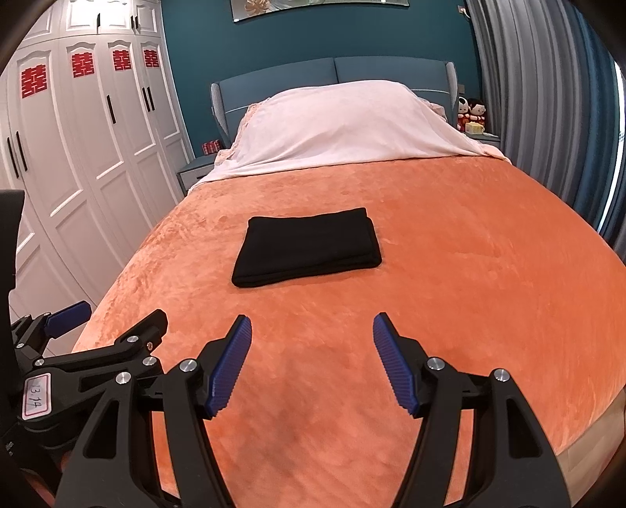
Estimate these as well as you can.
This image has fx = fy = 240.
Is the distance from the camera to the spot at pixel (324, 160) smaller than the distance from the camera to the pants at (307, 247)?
No.
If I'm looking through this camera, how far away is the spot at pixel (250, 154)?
Approximately 118.9 cm.
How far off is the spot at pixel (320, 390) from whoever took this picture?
Approximately 29.4 cm.
